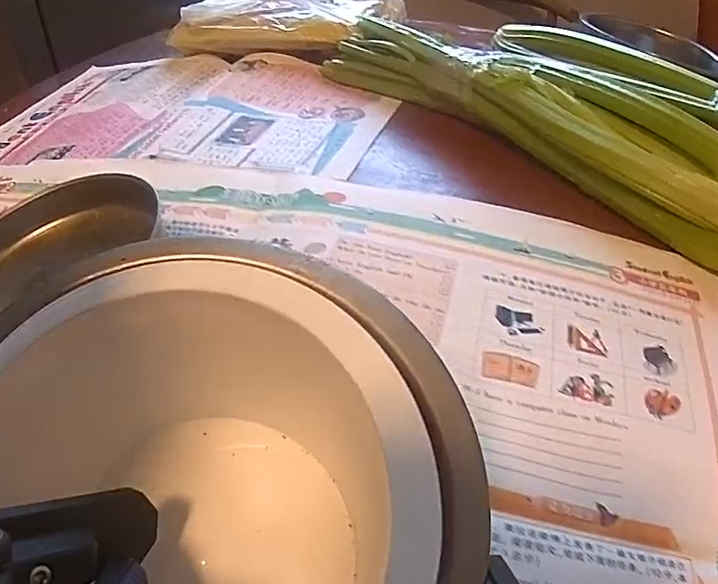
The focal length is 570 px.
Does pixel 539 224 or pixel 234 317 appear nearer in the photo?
pixel 234 317

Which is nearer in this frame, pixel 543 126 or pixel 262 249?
pixel 262 249

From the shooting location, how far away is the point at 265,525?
0.410 feet

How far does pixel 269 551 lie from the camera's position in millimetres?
121

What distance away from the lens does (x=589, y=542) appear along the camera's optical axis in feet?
0.57

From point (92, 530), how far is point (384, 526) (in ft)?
0.19

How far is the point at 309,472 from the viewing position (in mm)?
131

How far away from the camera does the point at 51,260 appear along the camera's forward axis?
0.841 feet

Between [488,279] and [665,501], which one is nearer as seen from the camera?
[665,501]

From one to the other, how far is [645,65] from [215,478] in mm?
451

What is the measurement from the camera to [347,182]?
1.136ft

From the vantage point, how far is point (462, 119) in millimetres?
423

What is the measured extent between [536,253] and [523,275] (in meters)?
0.02

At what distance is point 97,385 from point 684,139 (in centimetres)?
33.6

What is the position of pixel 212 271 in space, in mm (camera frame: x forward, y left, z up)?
(116, 30, 5)

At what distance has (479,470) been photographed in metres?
0.09

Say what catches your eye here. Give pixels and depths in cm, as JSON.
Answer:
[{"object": "white bowl", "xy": [148, 362], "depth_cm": 12.8}, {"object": "steel pan", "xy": [18, 270], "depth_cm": 25.4}, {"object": "newspaper", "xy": [639, 418], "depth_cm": 21.6}]

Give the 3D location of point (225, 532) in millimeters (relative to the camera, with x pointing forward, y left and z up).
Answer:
(125, 32, -57)
